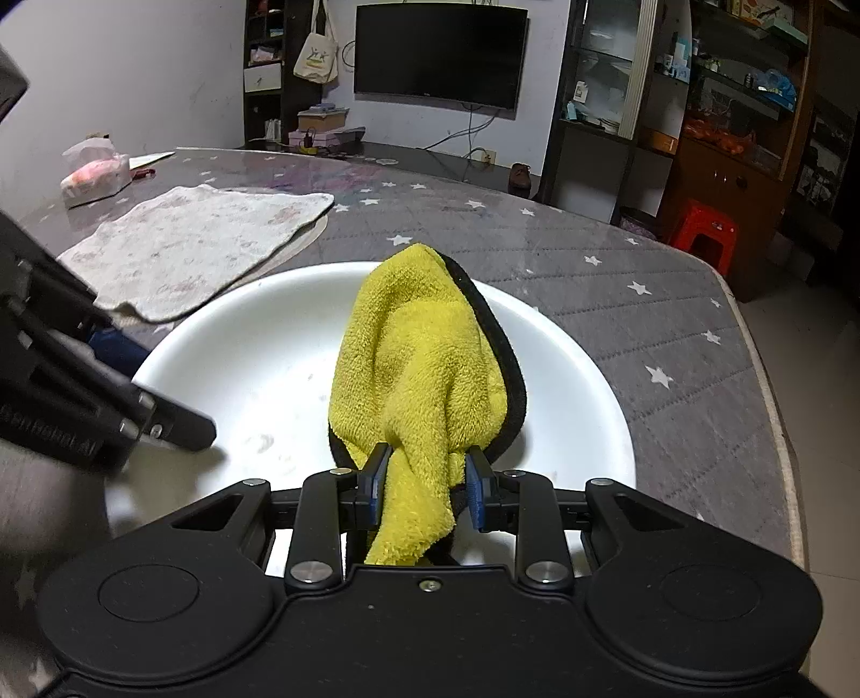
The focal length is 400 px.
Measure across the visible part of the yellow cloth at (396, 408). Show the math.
Actual size: about 7.0 cm
Endpoints: (331, 426), (502, 381)
Apparent size = sqrt((502 - 331)^2 + (426 - 381)^2) = 177 px
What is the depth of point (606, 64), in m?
1.38
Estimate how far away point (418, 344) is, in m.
0.15
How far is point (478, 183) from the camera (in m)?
1.78
